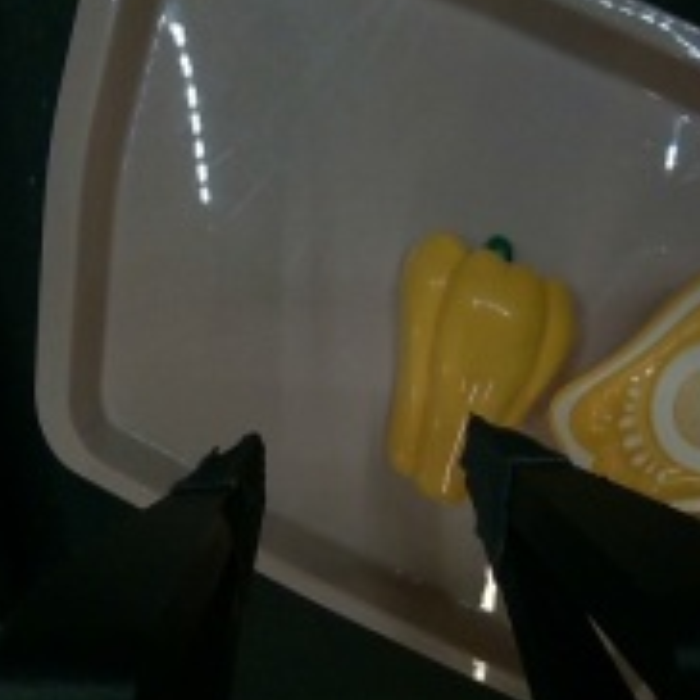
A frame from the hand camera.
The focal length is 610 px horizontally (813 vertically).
So how far away from us is the pink tray located at (267, 244) in this picture (cm)?

approximately 20.2 centimetres

Quick one: depth of pixel (555, 136) (cm)?

approximately 18.1 centimetres

Compute the depth of pixel (355, 159) in camera coordinates. I need it in cm.

approximately 19.3 centimetres

Kindly provide the distance between pixel (275, 540) and pixel (355, 159). I need it in cm.

approximately 10.2 centimetres

